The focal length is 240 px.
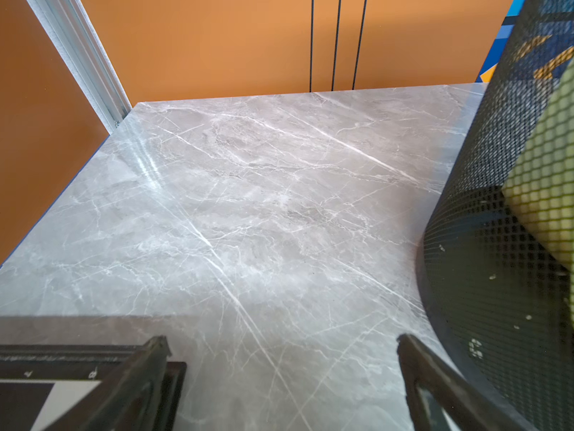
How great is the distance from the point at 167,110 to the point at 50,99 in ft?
0.462

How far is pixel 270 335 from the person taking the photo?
0.164 meters

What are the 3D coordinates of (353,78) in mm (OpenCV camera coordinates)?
(112, -215, 402)

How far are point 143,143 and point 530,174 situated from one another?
37.6 cm

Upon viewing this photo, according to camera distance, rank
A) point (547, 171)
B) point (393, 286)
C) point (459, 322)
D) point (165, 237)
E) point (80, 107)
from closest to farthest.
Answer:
1. point (547, 171)
2. point (459, 322)
3. point (393, 286)
4. point (165, 237)
5. point (80, 107)

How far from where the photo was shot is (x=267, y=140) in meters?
0.309

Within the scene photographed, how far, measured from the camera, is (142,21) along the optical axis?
34.1 centimetres

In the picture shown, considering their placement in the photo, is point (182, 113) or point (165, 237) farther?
point (182, 113)

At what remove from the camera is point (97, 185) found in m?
0.272

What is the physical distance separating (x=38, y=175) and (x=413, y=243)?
1.412 ft

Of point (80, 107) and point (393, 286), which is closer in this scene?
point (393, 286)

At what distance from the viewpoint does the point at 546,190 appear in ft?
0.337

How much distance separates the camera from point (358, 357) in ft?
0.506

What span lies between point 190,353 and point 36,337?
0.378ft

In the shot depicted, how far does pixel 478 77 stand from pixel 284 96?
328 millimetres

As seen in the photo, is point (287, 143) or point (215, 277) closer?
point (215, 277)

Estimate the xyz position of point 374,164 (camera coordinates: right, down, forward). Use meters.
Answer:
(0.097, -0.053, 0.268)

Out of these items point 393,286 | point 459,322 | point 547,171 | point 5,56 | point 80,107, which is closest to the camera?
point 547,171

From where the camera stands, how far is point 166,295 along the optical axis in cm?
18.5

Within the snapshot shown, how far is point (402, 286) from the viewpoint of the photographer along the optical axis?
0.181m

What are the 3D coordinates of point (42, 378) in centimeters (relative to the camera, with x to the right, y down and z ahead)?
(-12.4, 7.7, 12.1)

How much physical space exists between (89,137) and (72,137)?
3.1 centimetres

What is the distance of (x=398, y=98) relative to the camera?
36.0cm
